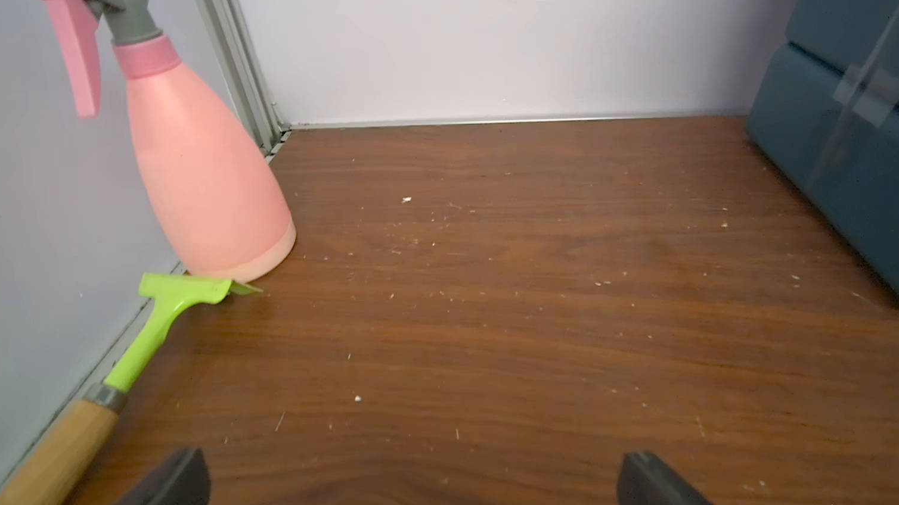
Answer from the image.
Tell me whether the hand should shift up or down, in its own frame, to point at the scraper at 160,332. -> down
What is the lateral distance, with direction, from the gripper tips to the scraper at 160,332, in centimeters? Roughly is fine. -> left: 16
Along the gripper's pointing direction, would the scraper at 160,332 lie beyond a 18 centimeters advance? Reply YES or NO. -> NO.
